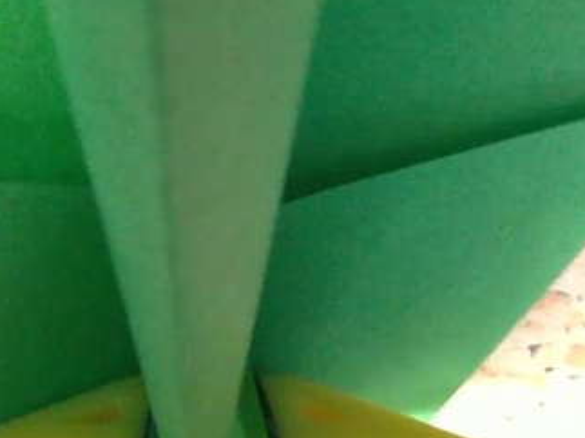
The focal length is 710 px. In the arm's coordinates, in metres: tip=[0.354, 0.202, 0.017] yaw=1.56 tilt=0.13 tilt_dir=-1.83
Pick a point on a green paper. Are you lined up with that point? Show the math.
Green paper: pixel (404, 270)
Going straight down, the gripper lands at: (210, 409)
Error right in the image ≈ 0.023 m
Error up in the image ≈ 0.022 m
Image right, in the arm's axes = (cos(yaw), sin(yaw)) = (cos(1.56), sin(1.56)) = (0.011, 1.000)
Image up, in the arm's axes = (-sin(yaw), cos(yaw)) = (-1.000, 0.011)
Move = error right × image right + error up × image up = 0.023 × (0.011, 1.000) + 0.022 × (-1.000, 0.011) = (-0.022, 0.023) m
New position = tip + move = (0.354, 0.202) + (-0.022, 0.023) = (0.332, 0.225) m
Length of the move = √((-0.022)² + 0.023²) = 0.032 m
Lined up (within 0.02 m)? 0.032 ≥ 0.02, so no
